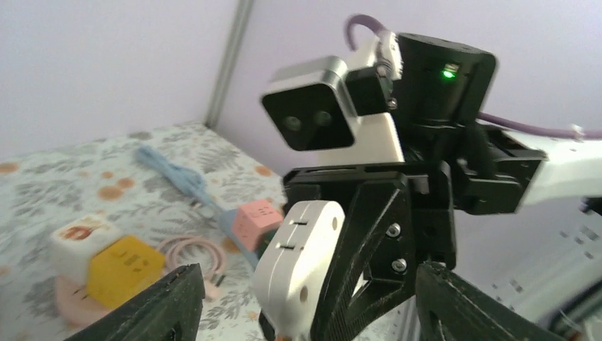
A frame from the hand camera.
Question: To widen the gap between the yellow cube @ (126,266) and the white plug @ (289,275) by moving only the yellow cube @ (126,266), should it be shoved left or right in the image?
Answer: left

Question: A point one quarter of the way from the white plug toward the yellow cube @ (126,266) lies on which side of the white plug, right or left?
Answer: left

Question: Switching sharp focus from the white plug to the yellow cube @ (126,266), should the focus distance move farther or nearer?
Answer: farther

